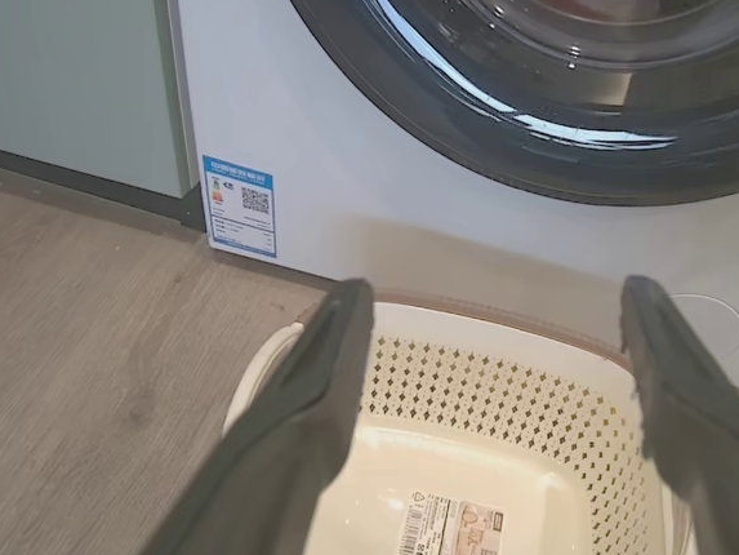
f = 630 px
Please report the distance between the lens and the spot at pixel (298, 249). About 675 mm from the camera.
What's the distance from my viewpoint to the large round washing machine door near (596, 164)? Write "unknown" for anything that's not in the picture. Approximately 436 mm.
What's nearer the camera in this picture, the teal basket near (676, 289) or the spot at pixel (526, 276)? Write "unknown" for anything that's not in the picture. unknown
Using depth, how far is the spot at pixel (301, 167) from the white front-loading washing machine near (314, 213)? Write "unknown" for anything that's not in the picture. ~54 mm
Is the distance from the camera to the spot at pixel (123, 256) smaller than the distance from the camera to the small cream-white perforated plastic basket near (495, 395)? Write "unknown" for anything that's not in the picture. no
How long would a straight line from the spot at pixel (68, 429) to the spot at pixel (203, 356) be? 119 mm
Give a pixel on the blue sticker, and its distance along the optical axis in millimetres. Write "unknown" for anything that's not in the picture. (236, 207), 659 mm
